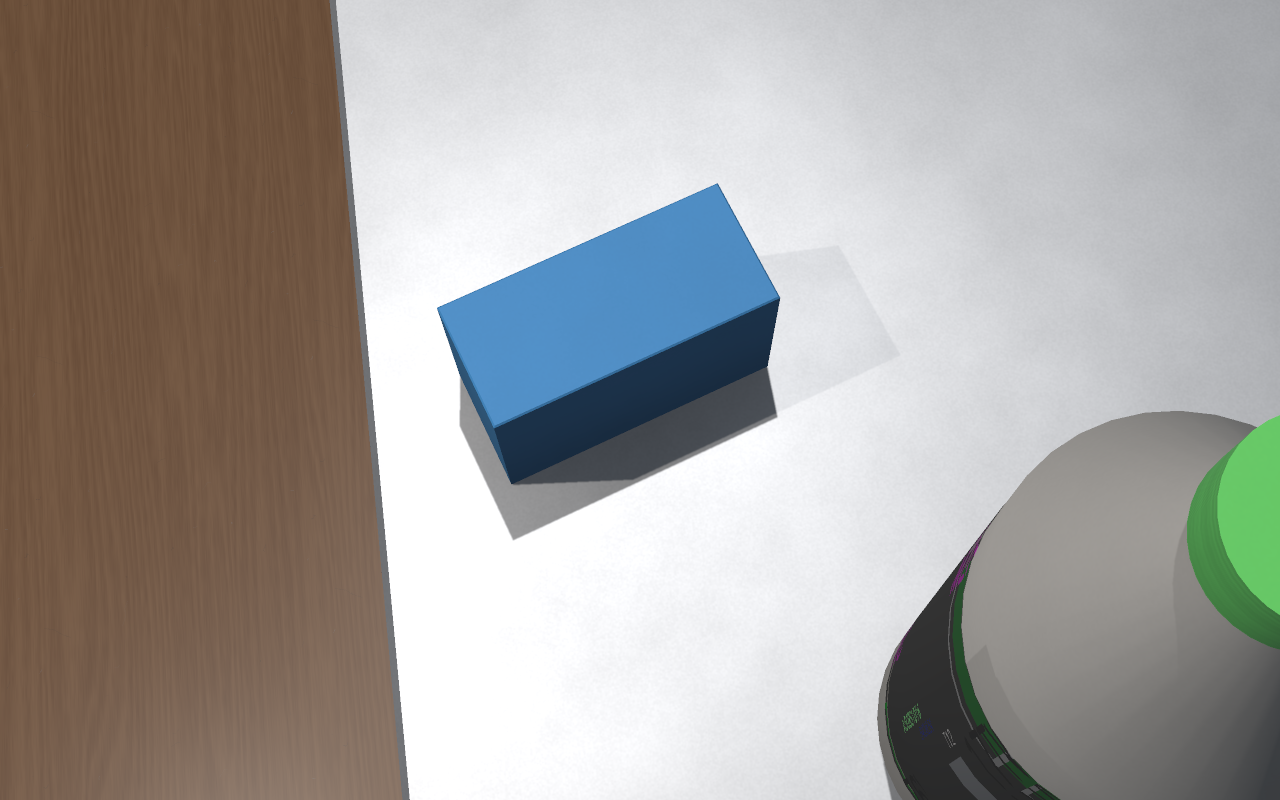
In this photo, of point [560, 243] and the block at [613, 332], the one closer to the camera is the block at [613, 332].
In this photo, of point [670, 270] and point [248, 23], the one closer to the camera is point [670, 270].
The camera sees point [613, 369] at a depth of 378 mm.
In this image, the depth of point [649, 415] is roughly 420 mm.
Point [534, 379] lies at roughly 378 mm from the camera.
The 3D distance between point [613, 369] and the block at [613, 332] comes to 9 mm.
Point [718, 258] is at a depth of 387 mm.
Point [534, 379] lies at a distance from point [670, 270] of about 40 mm.
